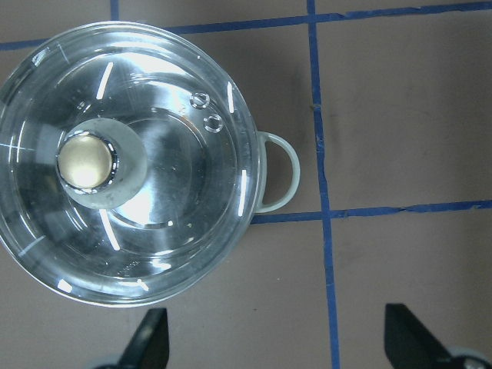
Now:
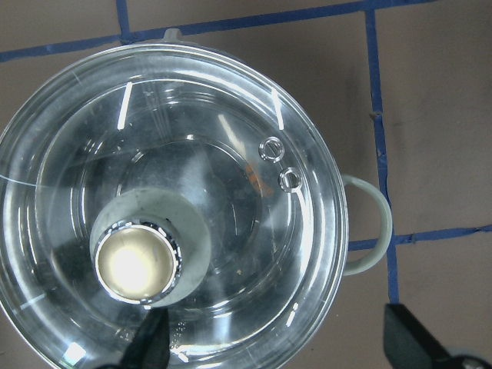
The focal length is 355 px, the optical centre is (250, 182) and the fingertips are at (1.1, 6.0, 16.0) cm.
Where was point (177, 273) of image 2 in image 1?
[113, 171]
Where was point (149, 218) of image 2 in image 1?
[99, 131]
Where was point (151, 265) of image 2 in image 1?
[95, 162]
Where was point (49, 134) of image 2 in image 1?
[44, 85]
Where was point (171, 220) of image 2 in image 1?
[117, 141]
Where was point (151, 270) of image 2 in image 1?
[94, 165]
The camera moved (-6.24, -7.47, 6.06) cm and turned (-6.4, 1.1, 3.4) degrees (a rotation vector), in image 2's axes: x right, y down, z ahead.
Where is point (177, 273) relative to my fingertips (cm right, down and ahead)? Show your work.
Same point in image 1: (113, 171)
Lens distortion: small
Corrected for the turn = (113, 171) rotated by (6.4, -1.1, -3.4) degrees = (102, 139)
Parallax in y = 139 − 273 = -134 px
Pixels from centre = 139 − 182 = -43 px
Depth = (focal length × move down − pixels from centre × move ahead) / parallax = (355 × (-7.47) − (-43) × 6.06) / (-134) = (-2651.85 − (-260.58)) / (-134) = -2391.27 / (-134) = 17.8 cm
Right of the camera = (x − centre x) × depth / focal length = (177 − 250) × 17.8 / 355 = -3.7 cm
Down from the camera = (y − centre y) × depth / focal length = (273 − 182) × 17.8 / 355 = 4.6 cm
Offset = (right, down, depth) − fingertips = (-3.7, 4.6, 17.8) − (1.1, 6.0, 16.0) = (-4.8, -1.4, 1.8) cm
If I closed now, would that point be between the fingertips? no
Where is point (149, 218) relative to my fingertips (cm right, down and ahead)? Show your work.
Same point in image 1: (99, 131)
Lens distortion: small
Corrected for the turn = (99, 131) rotated by (6.4, -1.1, -3.4) degrees = (83, 99)
Parallax in y = 99 − 218 = -119 px
Pixels from centre = 99 − 182 = -83 px
Depth = (focal length × move down − pixels from centre × move ahead) / parallax = (355 × (-7.47) − (-83) × 6.06) / (-119) = (-2651.85 − (-502.98)) / (-119) = -2148.87 / (-119) = 18.1 cm
Right of the camera = (x − centre x) × depth / focal length = (149 − 250) × 18.1 / 355 = -5.1 cm
Down from the camera = (y − centre y) × depth / focal length = (218 − 182) × 18.1 / 355 = 1.8 cm
Offset = (right, down, depth) − fingertips = (-5.1, 1.8, 18.1) − (1.1, 6.0, 16.0) = (-6.2, -4.2, 2.1) cm
If I closed now, would that point be between the fingertips? no
